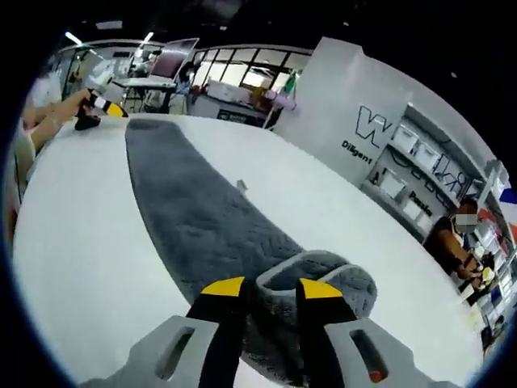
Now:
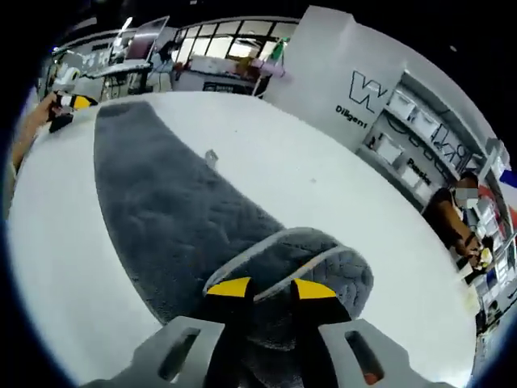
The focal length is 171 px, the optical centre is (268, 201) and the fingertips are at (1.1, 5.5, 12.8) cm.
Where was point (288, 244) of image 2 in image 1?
[311, 261]
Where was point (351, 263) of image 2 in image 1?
[360, 277]
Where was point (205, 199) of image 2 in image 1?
[239, 221]
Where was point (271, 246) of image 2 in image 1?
[298, 262]
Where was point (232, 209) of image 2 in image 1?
[263, 232]
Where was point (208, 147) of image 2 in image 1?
[238, 177]
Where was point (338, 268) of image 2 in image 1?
[349, 280]
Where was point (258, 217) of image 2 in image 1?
[285, 240]
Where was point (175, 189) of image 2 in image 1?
[211, 209]
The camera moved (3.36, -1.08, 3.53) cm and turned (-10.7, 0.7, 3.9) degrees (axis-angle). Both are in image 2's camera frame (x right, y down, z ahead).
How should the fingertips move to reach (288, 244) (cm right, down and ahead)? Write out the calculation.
Match in image 1: (311, 261)
Lens distortion: too large to triangulate
Depth ≈ 15.9 cm
Right of the camera ≈ 2.0 cm
Down from the camera ≈ 4.1 cm
From the fingertips = (right, down, depth) - fingertips = (2.0, 4.1, 15.9) - (1.1, 5.5, 12.8) = (0.9, -1.4, 3.1) cm
Would closing now pinch that exact spot? no
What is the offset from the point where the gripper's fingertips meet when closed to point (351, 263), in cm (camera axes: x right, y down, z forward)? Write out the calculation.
Match in image 1: (360, 277)
Lens distortion: too large to triangulate
Depth ≈ 14.5 cm
Right of the camera ≈ 8.1 cm
Down from the camera ≈ 6.0 cm
From the fingertips = (right, down, depth) - fingertips = (8.1, 6.0, 14.5) - (1.1, 5.5, 12.8) = (7.0, 0.5, 1.7) cm
Would closing now pinch that exact spot? no
